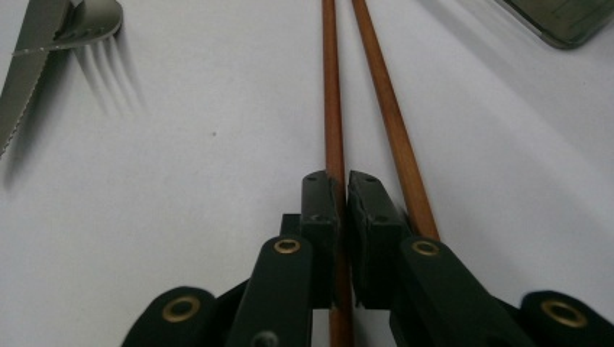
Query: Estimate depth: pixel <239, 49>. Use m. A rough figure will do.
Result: 0.14 m
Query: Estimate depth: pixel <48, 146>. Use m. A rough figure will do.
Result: 0.12 m
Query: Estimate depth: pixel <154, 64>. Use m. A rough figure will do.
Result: 0.13 m
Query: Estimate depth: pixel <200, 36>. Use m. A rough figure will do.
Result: 0.14 m
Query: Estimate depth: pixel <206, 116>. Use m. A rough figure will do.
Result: 0.12 m
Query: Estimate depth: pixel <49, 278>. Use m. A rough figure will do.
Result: 0.10 m
